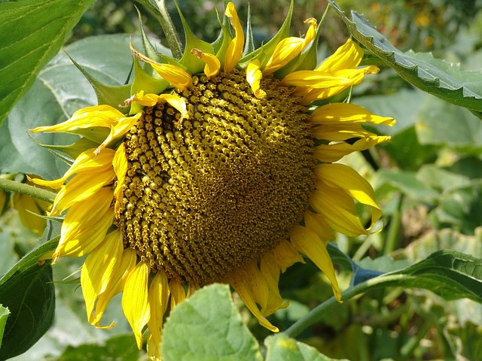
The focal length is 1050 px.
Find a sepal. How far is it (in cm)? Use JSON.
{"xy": [105, 89], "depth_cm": 73.9}
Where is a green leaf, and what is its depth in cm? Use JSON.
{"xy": [60, 102], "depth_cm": 93.0}
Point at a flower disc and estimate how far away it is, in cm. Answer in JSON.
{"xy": [216, 177], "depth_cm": 76.4}
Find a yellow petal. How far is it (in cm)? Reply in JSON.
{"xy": [100, 271], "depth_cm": 77.1}
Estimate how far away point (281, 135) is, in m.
0.774
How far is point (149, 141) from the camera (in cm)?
76.3
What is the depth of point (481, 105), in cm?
74.8
